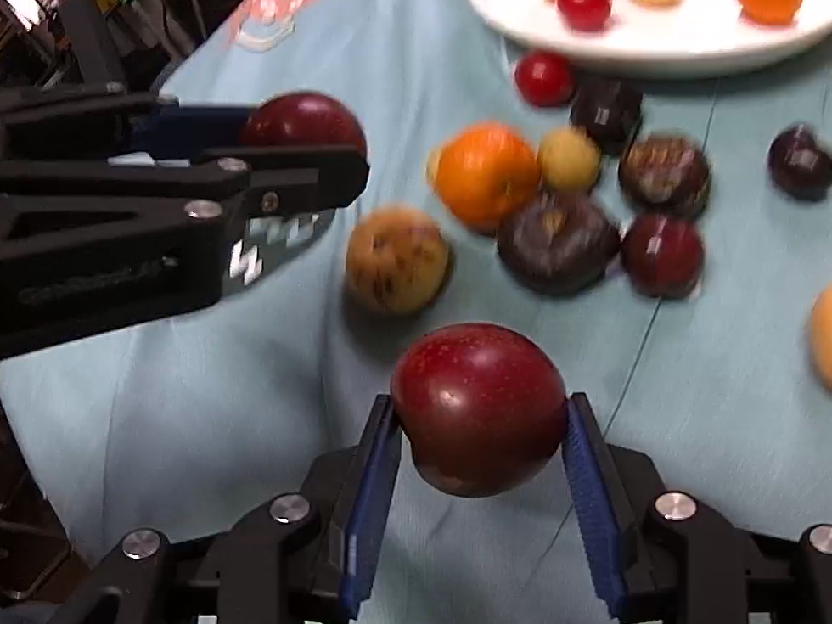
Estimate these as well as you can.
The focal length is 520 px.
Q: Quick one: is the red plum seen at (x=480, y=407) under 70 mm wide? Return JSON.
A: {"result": true}
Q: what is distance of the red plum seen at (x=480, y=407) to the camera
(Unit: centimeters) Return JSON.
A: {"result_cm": 10.1}
